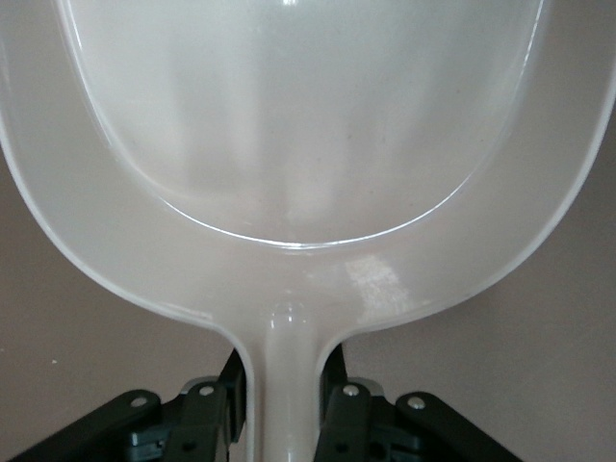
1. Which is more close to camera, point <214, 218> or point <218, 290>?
Point <218, 290>
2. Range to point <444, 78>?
Approximately 16.3 cm
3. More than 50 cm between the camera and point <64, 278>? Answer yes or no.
No
